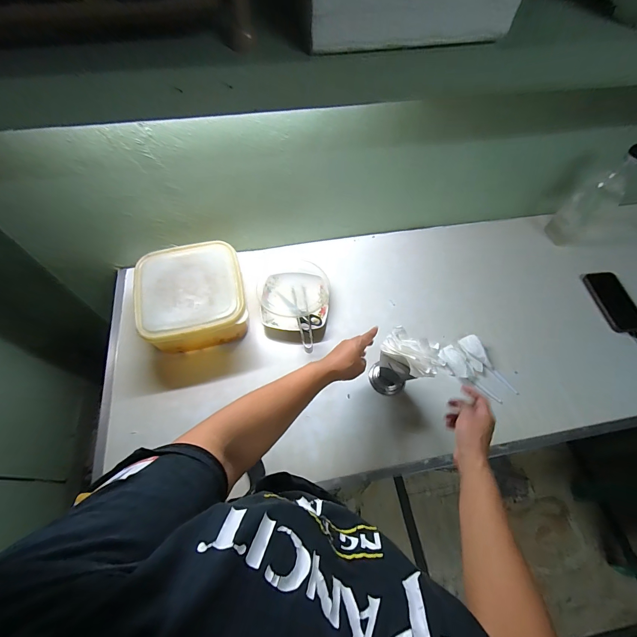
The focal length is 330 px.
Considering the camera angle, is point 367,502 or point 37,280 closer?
point 37,280

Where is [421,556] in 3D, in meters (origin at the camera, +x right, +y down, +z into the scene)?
(0.358, 0.826, 1.132)

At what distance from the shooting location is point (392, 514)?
1.186 metres

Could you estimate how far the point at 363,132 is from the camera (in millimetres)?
622

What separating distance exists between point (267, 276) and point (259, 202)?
16.5 centimetres

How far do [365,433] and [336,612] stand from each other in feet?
1.414

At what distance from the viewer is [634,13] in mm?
378

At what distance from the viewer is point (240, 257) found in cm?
78.5

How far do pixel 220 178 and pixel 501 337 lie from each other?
2.250 feet

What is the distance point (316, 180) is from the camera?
702 mm

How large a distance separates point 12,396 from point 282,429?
100.3cm

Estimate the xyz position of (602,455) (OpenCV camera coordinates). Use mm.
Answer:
(1026, 495, 1180)

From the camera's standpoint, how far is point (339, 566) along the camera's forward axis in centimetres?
25.5

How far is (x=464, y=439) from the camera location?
1.605 ft

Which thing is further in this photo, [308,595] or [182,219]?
[182,219]

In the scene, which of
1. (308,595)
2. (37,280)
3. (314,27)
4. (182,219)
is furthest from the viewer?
(37,280)

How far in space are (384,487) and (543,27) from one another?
1288mm

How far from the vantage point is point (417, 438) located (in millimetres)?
632

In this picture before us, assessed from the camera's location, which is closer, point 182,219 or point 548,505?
point 182,219

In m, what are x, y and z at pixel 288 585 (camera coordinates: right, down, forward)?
(-0.019, 0.172, 0.210)

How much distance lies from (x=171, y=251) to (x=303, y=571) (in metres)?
0.650

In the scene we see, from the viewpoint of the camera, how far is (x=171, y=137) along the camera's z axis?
559mm

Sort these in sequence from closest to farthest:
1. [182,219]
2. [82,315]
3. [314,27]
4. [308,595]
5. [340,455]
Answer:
[308,595] < [314,27] < [340,455] < [182,219] < [82,315]
